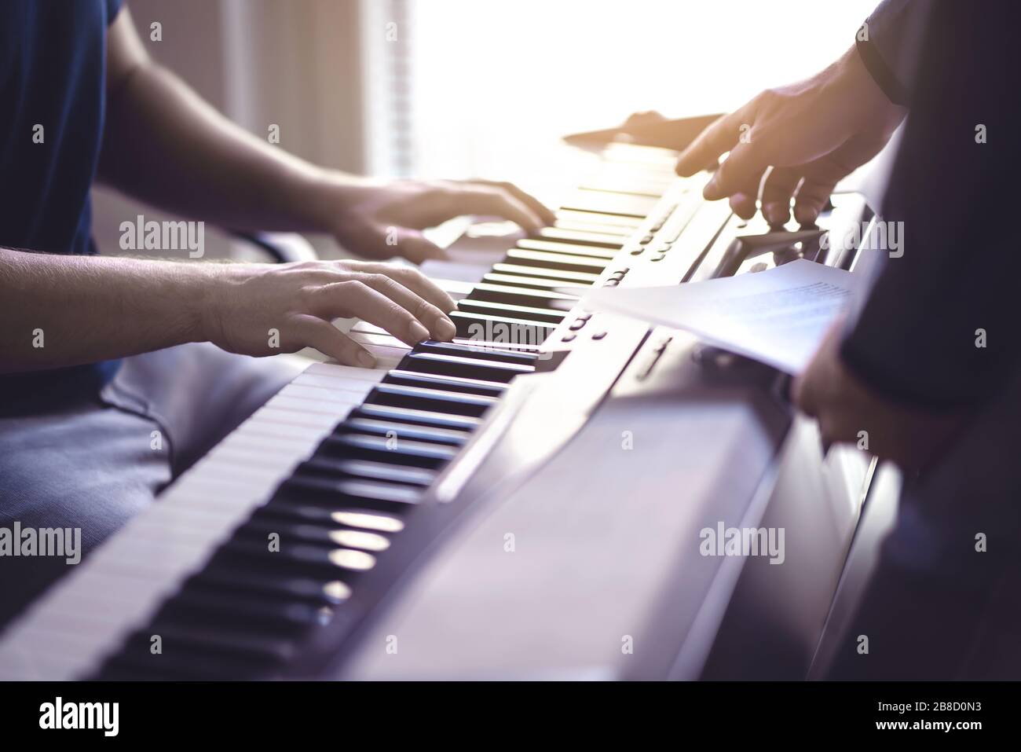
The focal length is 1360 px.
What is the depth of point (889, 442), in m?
0.806
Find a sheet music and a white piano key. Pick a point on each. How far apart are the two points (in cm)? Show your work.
Sheet music: at (746, 309), depth ≈ 92.9 cm
White piano key: at (312, 407), depth ≈ 87.1 cm
Difference in the image plane ≈ 29.6 cm
Depth difference = 92.9 − 87.1 = 5.8 cm
Total distance = √(difference in the image plane² + depth difference²) = √(29.6² + 5.8²) = 30.2 cm
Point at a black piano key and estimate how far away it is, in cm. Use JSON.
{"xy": [181, 666], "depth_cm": 67.4}
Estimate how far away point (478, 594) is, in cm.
69.8
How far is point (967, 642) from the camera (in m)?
0.897
